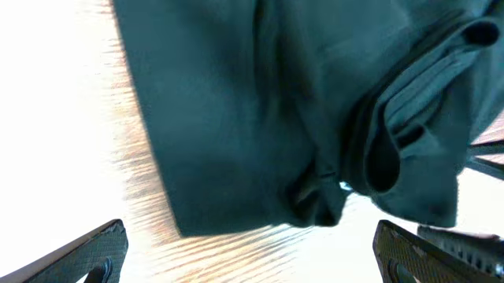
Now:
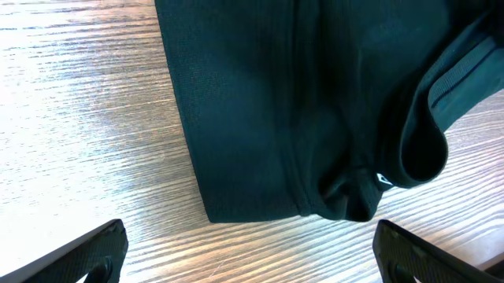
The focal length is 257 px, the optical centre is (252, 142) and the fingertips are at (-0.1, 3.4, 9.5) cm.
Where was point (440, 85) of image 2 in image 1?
[396, 100]
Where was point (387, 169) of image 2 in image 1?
[352, 177]
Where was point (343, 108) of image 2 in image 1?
[305, 121]
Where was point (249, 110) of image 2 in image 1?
[214, 123]
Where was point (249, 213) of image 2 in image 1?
[221, 225]
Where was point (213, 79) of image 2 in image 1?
[176, 91]
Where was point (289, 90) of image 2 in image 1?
[252, 102]
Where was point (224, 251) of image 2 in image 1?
[199, 265]
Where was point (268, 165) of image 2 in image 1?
[236, 177]
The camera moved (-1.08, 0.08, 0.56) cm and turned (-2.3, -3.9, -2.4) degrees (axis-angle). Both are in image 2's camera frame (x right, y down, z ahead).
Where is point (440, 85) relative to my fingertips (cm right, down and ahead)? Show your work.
Match in image 1: (396, 100)
Lens distortion: small, but the parallax is too slight for a reliable depth
Depth ≈ 21.7 cm
Right of the camera ≈ 16.1 cm
Down from the camera ≈ -4.9 cm
Offset = (right, down, depth) - fingertips = (16.1, -4.9, 21.7) - (-0.1, 3.4, 9.5) = (16.2, -8.3, 12.2) cm
Between the fingers? no
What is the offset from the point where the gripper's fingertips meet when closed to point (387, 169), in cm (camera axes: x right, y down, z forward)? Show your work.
Match in image 1: (352, 177)
Lens distortion: small
Corrected for the turn = (352, 177) rotated by (2.3, 3.9, 2.4) degrees = (371, 172)
Shift in x = 371 - 387 = -16 px
Pixels from centre = 371 - 252 = 119 px
Depth = (focal length · move right - pixels from centre · move ahead) / shift = (257 · (-1.08) - 119 · 0.56) / (-16) = (-277.56 - 66.64) / (-16) = -344.2 / (-16) = 21.5 cm
Right of the camera ≈ 11.4 cm
Down from the camera ≈ 2.3 cm
Offset = (right, down, depth) - fingertips = (11.4, 2.3, 21.5) - (-0.1, 3.4, 9.5) = (11.5, -1.1, 12.0) cm
Between the fingers? no
